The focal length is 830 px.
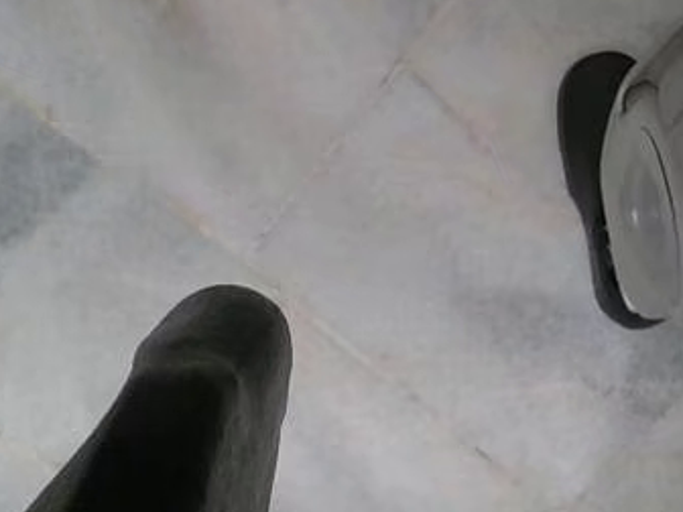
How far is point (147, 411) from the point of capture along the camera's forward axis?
2.89 inches

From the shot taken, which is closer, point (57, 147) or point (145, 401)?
point (145, 401)

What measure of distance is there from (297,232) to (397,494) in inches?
8.38

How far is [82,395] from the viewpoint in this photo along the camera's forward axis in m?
0.67

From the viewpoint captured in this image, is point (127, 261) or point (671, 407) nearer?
point (671, 407)

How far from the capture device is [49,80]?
0.62m

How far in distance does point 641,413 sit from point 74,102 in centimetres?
46.5

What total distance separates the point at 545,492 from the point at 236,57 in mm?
385

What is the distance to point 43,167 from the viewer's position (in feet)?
2.08

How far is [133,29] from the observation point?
1.971ft

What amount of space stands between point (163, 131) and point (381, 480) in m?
0.30

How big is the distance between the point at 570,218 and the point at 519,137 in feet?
0.22

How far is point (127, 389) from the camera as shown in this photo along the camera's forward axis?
78 mm

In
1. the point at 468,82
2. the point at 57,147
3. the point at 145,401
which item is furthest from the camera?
the point at 57,147

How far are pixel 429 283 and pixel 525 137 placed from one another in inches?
4.84

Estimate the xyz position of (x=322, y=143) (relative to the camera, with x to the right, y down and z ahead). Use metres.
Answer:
(-0.012, -0.078, 0.589)

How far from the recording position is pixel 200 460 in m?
0.07

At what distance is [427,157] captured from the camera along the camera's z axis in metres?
0.58

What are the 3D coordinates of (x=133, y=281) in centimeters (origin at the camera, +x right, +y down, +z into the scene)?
(-15.3, 1.9, 63.9)

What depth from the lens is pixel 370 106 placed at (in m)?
0.58

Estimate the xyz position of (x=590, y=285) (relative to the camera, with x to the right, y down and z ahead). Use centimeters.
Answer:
(17.6, 2.1, 57.2)

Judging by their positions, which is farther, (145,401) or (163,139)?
(163,139)

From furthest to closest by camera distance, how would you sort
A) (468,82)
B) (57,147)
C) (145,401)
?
(57,147)
(468,82)
(145,401)
